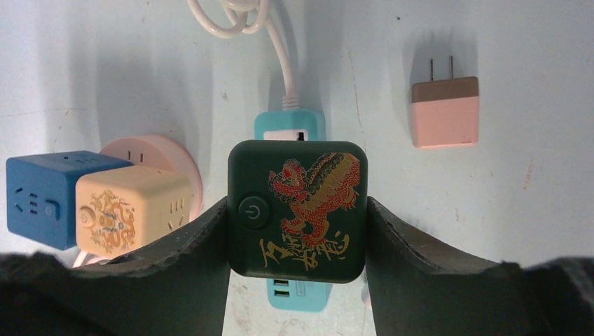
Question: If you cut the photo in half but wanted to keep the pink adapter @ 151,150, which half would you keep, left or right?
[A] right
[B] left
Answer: [B] left

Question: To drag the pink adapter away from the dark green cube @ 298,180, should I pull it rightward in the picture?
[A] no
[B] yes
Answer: [A] no

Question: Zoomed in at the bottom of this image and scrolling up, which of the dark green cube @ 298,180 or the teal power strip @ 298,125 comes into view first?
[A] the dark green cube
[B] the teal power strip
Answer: [A] the dark green cube

